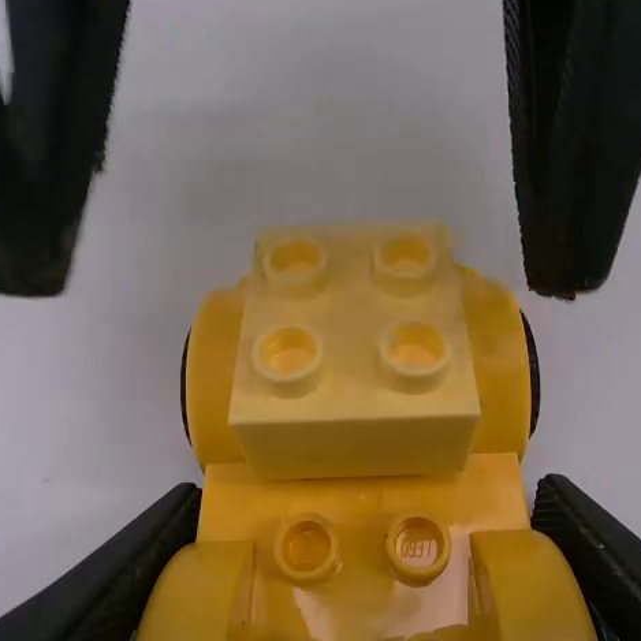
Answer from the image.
Prompt: Straight-line distance, the chassis at (356, 499) to the pale block at (356, 443)?
Response: 1.1 cm

Prompt: 1 cm of clearance, enough for the pale block at (356, 443)? (yes/no)
Response: No

